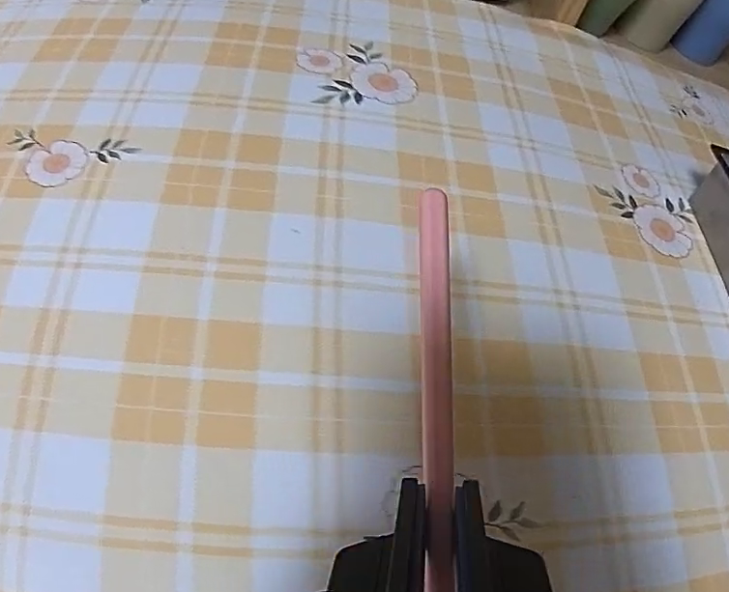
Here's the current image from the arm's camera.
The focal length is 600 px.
From the camera, how far is the point at column 58, row 562?
about 15.6 centimeters
How far off is the point at column 117, row 489 from whoever took this picture?
about 17.4 centimeters
Given the point at column 586, row 179 and the point at column 58, row 187, return the one farther from the camera.
the point at column 586, row 179
How far off is the point at column 353, row 434 from whoever took this picture?
about 20.1 centimeters
Work out how far the point at column 565, row 118 is from the camera's viewpoint.
about 33.8 centimeters
Report the depth value at the point at column 567, row 179.
about 30.3 centimeters
Tell me the distance between the point at column 117, row 489 and the point at column 565, row 118.
about 31.1 centimeters
